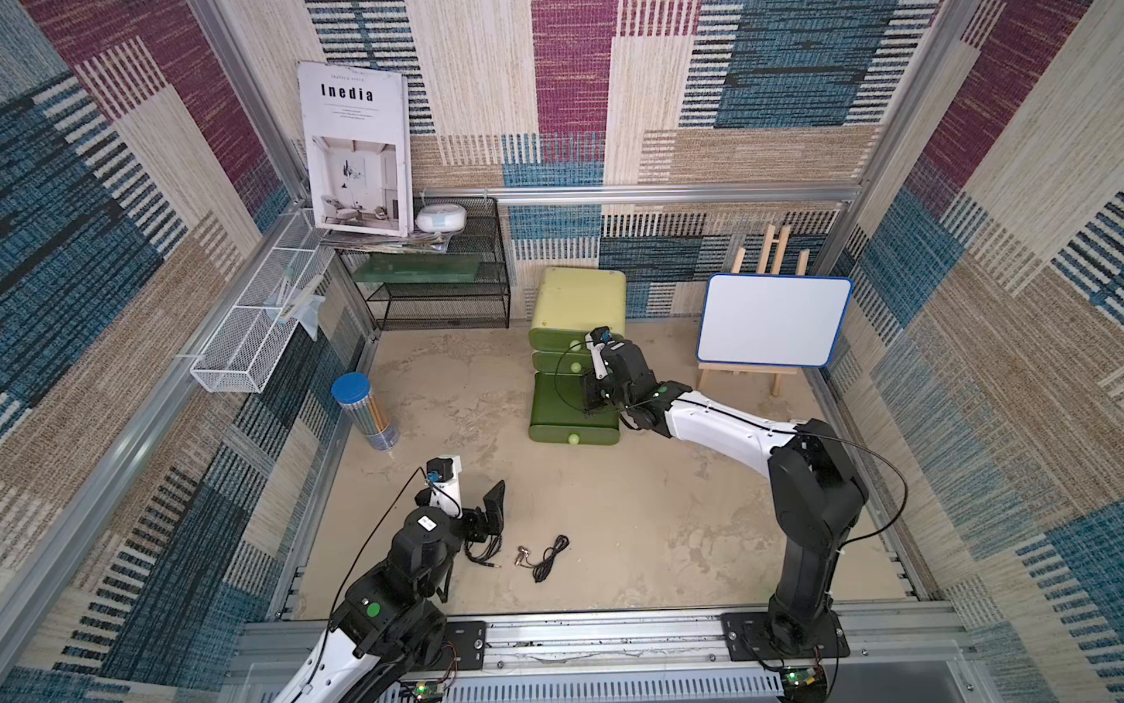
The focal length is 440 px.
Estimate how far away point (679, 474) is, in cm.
94.7
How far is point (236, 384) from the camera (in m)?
0.678
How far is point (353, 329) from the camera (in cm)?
119.0
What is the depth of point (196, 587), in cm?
68.2
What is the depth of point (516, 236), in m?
1.064
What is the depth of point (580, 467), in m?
0.964
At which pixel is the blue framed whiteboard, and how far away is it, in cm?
(746, 312), 99.3 cm
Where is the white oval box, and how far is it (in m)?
(438, 218), 0.876 m
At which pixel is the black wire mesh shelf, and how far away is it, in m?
(441, 227), 0.880 m
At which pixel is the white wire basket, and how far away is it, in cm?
(240, 358), 71.1 cm
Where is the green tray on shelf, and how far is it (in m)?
(379, 268), 1.000 m
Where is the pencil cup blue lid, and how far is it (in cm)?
(352, 391), 85.4 cm
